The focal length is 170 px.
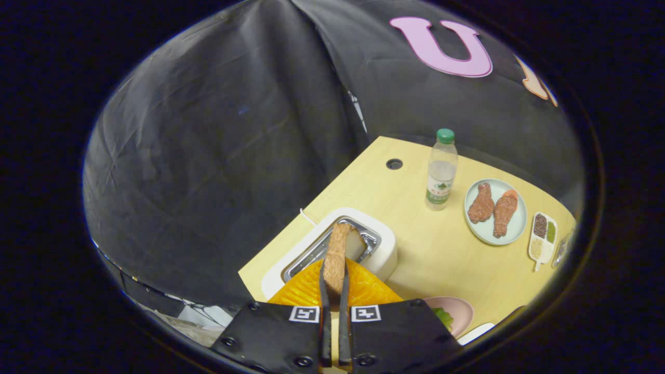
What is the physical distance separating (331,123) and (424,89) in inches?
15.81

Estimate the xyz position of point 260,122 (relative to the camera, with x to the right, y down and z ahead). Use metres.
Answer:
(-0.262, -0.279, 0.490)

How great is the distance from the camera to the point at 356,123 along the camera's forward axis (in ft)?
2.317

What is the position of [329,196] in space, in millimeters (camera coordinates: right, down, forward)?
(-23, 10, 522)

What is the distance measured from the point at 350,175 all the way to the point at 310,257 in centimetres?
38.5

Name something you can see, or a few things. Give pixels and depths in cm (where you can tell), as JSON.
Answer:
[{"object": "pink plate", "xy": [459, 311]}, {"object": "bottle", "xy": [441, 171], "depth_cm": 27.7}, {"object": "toaster", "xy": [363, 228], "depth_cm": 22.6}]

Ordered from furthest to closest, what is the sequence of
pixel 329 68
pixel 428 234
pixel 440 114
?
pixel 329 68
pixel 440 114
pixel 428 234

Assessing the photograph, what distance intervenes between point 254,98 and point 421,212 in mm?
642

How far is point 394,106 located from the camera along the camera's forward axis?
53.9 cm

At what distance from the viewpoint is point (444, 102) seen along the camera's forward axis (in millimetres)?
390

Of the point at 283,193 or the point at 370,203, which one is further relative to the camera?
the point at 283,193

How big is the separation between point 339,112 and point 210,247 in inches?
34.12

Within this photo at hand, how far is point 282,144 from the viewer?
57.5 centimetres

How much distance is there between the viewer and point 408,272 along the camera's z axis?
0.298 metres

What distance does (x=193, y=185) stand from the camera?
428 mm

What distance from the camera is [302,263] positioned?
22.2cm

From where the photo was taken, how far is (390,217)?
404mm

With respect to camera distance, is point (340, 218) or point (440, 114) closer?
point (340, 218)
